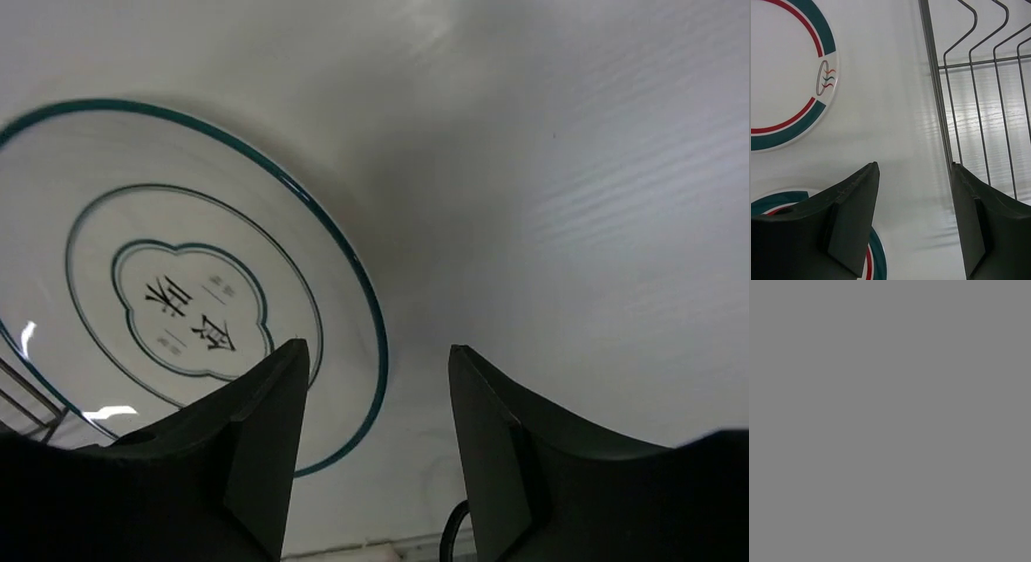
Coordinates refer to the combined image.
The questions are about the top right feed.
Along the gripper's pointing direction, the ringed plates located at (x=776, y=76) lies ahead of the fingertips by 5.6 in.
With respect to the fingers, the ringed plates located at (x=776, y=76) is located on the left.
